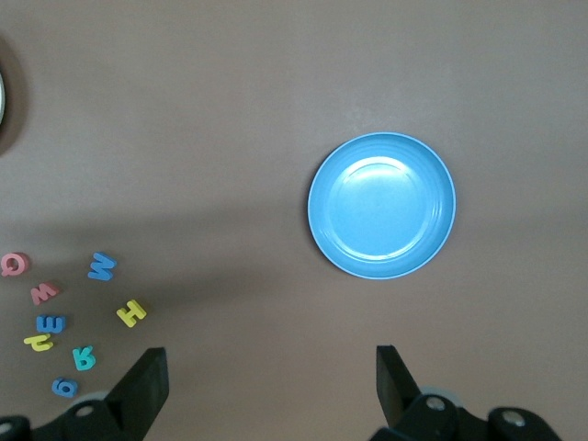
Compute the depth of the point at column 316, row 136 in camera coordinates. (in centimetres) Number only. 48.4
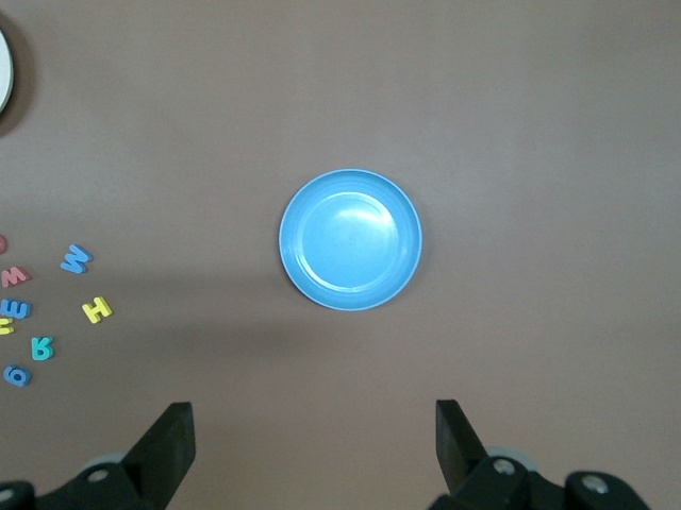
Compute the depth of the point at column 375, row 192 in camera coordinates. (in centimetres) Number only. 58.2
